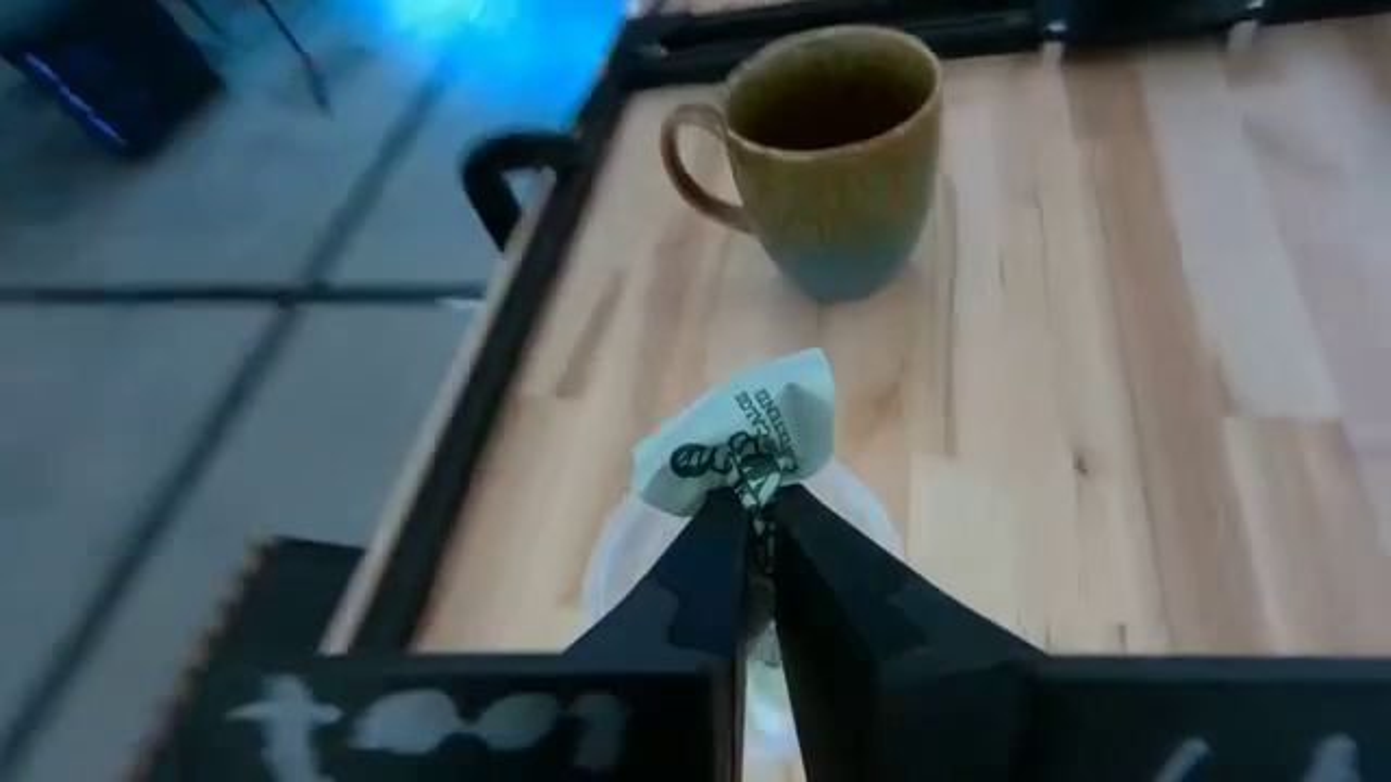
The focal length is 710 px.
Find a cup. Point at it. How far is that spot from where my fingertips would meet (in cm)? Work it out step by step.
Where the fingertips would meet: at (765, 521), depth ≈ 11.0 cm
Cup: at (822, 120), depth ≈ 39.0 cm
Ahead = object depth - fingertip depth = 39.0 - 11.0 = 28.0 cm
Right of the fingertips ≈ 5.8 cm
Down from the fingertips ≈ -17.4 cm
Total distance = sqrt(ahead^2 + right^2 + down^2) = sqrt(28.0^2 + 5.8^2 + (-17.4)^2) = 33.5 cm
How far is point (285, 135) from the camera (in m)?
2.678
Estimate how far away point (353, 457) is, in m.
1.637
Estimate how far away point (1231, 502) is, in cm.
29.6
